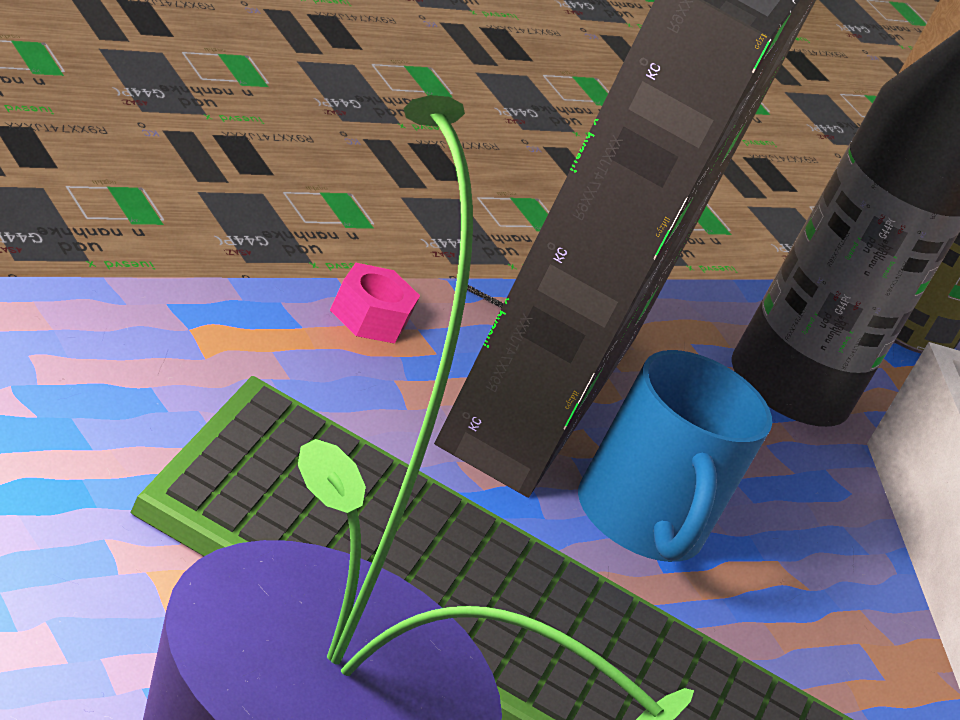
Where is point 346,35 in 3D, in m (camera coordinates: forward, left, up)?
(3.712, 0.185, 0.450)

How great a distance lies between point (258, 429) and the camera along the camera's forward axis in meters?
1.267

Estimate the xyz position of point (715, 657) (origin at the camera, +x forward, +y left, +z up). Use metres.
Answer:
(1.267, -0.112, -0.141)

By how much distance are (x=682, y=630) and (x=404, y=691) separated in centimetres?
30.9

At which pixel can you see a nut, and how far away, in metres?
(374, 303), 1.391 metres

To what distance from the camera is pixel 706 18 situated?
1205 mm

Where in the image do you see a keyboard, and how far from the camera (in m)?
[458, 568], 1.242 m

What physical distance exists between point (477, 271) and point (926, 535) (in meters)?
1.935

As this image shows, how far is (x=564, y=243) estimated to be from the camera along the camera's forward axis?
4.183 feet

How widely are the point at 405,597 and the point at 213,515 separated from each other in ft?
0.622

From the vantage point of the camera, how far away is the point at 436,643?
102.1 centimetres

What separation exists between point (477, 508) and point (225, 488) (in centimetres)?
13.3

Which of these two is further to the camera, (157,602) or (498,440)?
(498,440)

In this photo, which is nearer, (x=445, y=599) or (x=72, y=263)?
(x=445, y=599)

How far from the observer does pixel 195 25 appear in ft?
11.681

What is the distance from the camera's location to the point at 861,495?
57.99 inches

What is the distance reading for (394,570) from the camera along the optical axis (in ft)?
4.008

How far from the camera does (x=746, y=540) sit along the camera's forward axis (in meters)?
1.391

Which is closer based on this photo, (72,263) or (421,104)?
(421,104)
